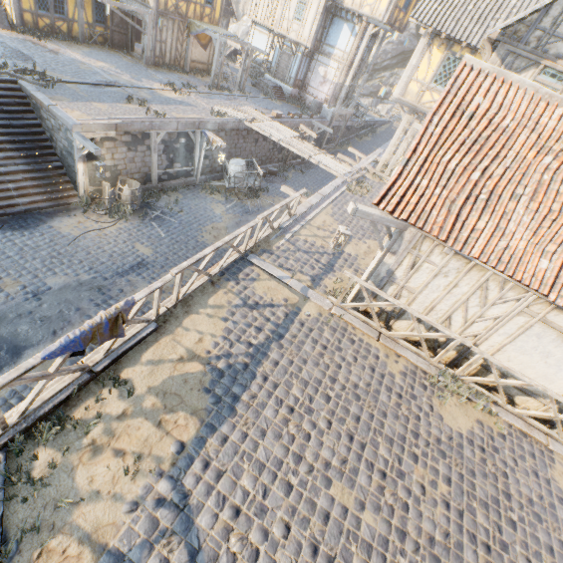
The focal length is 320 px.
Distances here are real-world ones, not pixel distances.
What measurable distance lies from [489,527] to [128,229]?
14.5m

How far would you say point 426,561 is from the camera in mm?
5053

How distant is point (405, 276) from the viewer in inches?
317

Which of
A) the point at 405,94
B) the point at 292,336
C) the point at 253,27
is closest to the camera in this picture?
the point at 292,336

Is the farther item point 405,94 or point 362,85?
point 362,85

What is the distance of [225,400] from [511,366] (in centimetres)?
696

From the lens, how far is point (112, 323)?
198 inches

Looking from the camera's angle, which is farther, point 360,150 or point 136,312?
point 360,150

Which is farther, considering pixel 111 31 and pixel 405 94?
pixel 111 31

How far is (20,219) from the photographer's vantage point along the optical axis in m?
11.8

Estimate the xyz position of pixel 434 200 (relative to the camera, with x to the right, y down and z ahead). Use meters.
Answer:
(3.41, -1.79, 7.34)

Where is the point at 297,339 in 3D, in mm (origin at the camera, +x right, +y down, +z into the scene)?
(366, 1393, 7623)

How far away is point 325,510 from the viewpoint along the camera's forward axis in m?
5.06

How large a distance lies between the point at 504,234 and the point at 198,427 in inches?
290

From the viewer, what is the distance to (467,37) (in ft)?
49.4

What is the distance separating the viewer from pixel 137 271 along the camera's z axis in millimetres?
11890

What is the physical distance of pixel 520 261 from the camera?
7.02 m

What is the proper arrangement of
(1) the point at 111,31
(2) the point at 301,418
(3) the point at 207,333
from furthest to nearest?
(1) the point at 111,31
(3) the point at 207,333
(2) the point at 301,418

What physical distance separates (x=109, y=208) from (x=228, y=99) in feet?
42.9

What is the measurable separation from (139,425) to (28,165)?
42.7 ft

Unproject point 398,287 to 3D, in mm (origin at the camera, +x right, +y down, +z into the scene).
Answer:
(2960, 165, 8296)

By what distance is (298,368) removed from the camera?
6.99 metres

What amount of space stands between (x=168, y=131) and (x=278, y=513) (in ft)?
53.0
